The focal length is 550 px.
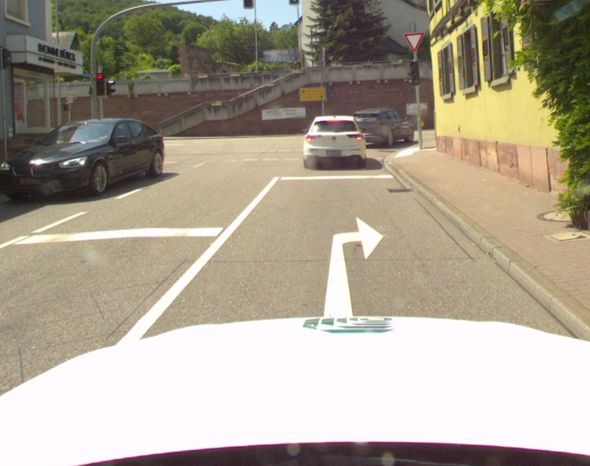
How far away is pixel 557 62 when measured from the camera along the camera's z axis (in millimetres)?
5865

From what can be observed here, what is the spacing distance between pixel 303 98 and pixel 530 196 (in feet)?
117

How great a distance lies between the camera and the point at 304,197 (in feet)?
32.6

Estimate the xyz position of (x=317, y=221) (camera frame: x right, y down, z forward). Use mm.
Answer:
(342, -178, 7807)

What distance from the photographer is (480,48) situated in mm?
11432

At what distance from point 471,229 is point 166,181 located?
27.6 ft

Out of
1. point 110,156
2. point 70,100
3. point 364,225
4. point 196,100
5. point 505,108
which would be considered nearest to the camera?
point 364,225

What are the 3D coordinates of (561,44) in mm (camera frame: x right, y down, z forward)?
(3086, -2107, 5800)

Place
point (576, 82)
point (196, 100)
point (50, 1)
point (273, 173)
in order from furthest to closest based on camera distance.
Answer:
point (196, 100)
point (50, 1)
point (273, 173)
point (576, 82)

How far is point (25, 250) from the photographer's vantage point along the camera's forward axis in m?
6.97

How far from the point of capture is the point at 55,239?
24.5 ft

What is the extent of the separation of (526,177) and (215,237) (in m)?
5.61

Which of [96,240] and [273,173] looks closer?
[96,240]

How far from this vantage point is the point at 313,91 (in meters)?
41.9

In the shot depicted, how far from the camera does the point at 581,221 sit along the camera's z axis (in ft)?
19.6

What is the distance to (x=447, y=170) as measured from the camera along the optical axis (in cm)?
1213

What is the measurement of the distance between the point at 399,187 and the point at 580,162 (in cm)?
541

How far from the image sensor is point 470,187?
9.51 metres

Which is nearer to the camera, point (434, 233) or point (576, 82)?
point (576, 82)

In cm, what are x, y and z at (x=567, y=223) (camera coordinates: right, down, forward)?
(314, -10, 618)

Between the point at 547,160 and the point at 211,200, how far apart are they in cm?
568

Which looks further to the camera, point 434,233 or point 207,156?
point 207,156

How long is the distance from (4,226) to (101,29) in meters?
16.4
